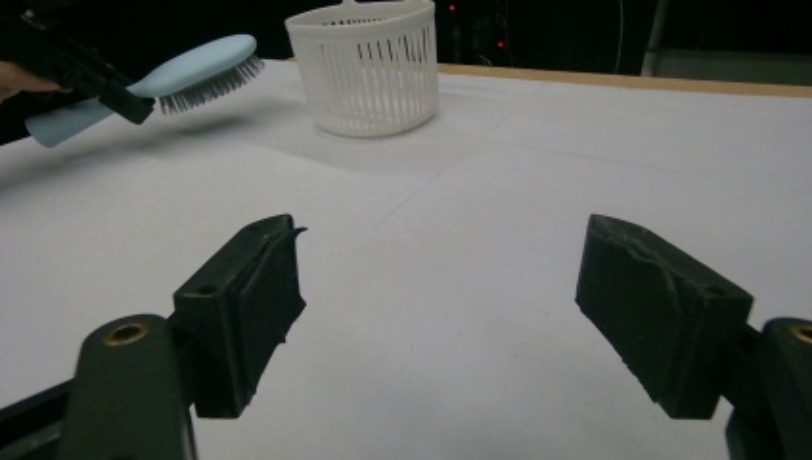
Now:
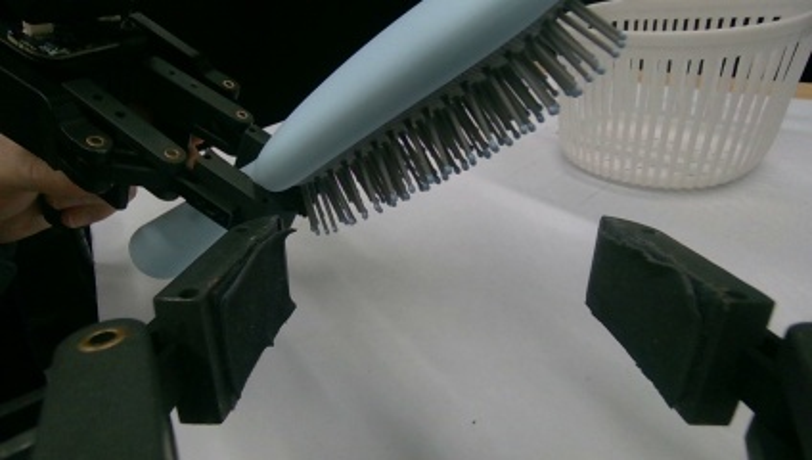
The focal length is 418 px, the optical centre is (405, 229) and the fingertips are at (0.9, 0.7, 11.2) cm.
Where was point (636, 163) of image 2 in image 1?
[365, 123]
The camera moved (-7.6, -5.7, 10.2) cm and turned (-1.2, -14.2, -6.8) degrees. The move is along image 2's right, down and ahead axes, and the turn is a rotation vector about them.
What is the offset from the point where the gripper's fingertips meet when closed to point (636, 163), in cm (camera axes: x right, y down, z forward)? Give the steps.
Same point in image 1: (365, 123)
Lens distortion: small
With the camera's turn undone = (365, 123) rotated by (1.2, 14.2, 6.8) degrees = (483, 115)
Parallax in x = 483 - 636 = -153 px
Pixels from centre = 483 - 405 = 78 px
Depth = (focal length · move right - pixels from centre · move ahead) / parallax = (418 · (-7.6) - 78 · 10.2) / (-153) = (-3176.8 - 795.6) / (-153) = -3972.4 / (-153) = 26.0 cm
Right of the camera = (x - centre x) · depth / focal length = (636 - 405) · 26.0 / 418 = 14.4 cm
Down from the camera = (y - centre y) · depth / focal length = (163 - 229) · 26.0 / 418 = -4.1 cm
Offset = (right, down, depth) - fingertips = (14.4, -4.1, 26.0) - (0.9, 0.7, 11.2) = (13.5, -4.8, 14.8) cm
Would the fingertips close on that exact spot? no
